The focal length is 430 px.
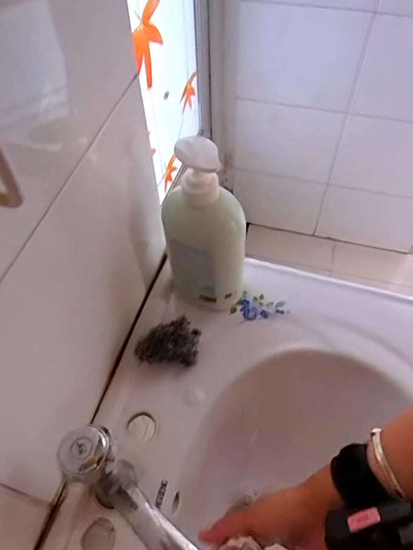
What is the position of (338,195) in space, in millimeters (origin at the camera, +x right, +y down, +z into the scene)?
(416, -250, 1363)

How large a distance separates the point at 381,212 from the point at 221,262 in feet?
3.452

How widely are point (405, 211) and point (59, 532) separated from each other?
127.4cm

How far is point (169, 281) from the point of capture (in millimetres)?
543

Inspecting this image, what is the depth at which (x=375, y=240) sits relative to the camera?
4.785ft

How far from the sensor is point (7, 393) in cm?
40.0

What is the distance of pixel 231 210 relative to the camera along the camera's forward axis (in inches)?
17.26

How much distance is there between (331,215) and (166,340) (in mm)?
1098

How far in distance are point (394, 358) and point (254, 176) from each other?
97.3 centimetres

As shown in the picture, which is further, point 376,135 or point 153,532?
point 376,135

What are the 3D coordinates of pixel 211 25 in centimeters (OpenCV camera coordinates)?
(1.1, -58.4, 101.1)

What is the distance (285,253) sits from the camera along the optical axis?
1574mm

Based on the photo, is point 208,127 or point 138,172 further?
point 208,127

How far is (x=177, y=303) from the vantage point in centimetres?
54.9

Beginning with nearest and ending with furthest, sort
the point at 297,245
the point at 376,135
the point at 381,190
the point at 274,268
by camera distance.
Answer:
the point at 274,268 < the point at 376,135 < the point at 381,190 < the point at 297,245

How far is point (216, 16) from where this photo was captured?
1.009 m

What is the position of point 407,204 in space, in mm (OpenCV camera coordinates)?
(608, -212, 1310)

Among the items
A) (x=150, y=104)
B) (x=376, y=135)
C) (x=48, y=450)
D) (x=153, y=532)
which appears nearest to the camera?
(x=153, y=532)

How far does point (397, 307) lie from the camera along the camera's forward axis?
1.746ft

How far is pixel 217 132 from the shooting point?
1.260 m

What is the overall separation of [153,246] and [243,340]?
15.6 centimetres

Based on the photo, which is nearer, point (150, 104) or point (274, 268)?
point (274, 268)

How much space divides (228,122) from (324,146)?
286 millimetres
